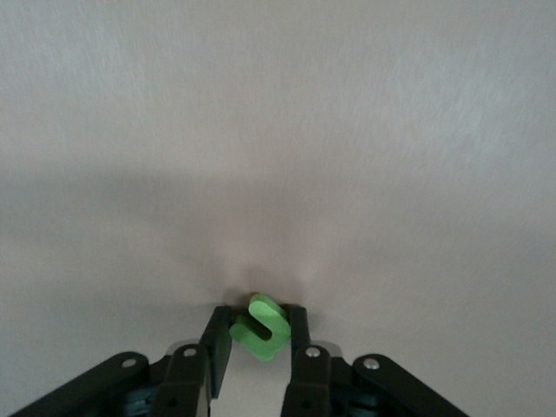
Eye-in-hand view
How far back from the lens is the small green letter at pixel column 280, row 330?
roughly 14.7 cm

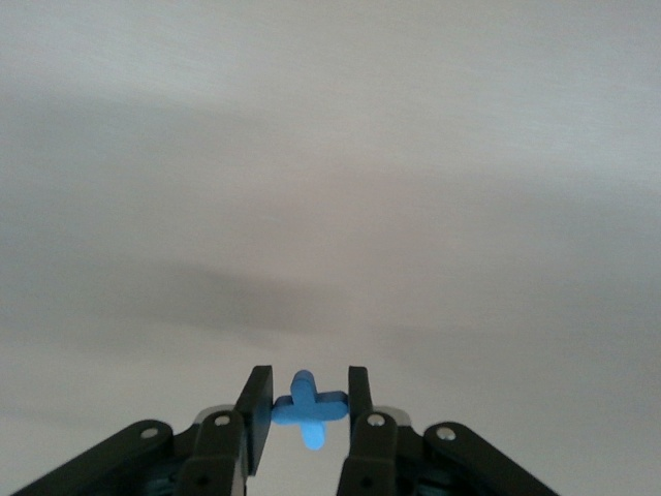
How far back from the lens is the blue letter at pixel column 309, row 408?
roughly 13.9 cm

